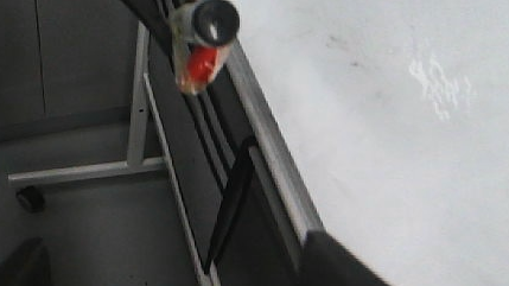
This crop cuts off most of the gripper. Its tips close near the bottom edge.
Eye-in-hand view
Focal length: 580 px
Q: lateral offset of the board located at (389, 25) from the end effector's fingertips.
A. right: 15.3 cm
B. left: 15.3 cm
A
